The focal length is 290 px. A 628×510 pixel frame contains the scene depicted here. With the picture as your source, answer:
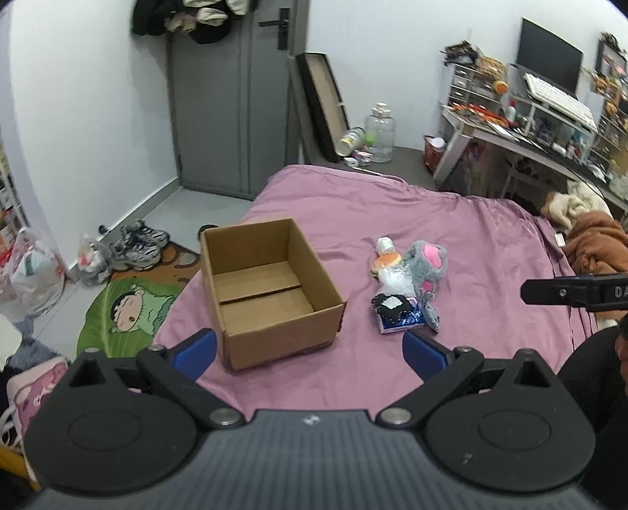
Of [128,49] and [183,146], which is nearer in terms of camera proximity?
[128,49]

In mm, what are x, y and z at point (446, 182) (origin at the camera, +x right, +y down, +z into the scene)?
(594, -345, 1144)

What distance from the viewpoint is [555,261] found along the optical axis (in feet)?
1.991

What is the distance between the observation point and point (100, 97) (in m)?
0.904

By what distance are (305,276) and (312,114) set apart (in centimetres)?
70.5

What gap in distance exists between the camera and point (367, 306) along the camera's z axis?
0.483m

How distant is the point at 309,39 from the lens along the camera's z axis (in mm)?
1033

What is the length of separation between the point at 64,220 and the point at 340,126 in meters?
1.283

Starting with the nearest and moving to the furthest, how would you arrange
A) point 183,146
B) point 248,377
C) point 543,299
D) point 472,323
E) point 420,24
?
point 543,299, point 248,377, point 472,323, point 420,24, point 183,146

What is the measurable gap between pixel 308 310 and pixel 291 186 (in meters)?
0.407

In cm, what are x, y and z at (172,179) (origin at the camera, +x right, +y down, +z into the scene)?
(-86.3, -51.6, 164.0)

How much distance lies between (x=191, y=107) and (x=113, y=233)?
0.806m

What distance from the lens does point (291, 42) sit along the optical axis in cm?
104.7

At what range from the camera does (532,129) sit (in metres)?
0.810

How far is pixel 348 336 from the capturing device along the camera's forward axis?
440mm

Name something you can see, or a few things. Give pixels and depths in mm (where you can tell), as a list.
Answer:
- blue packet (402, 324)
- purple bedspread (471, 243): 621 mm

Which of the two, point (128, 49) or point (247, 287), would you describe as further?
point (128, 49)

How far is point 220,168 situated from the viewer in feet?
5.222
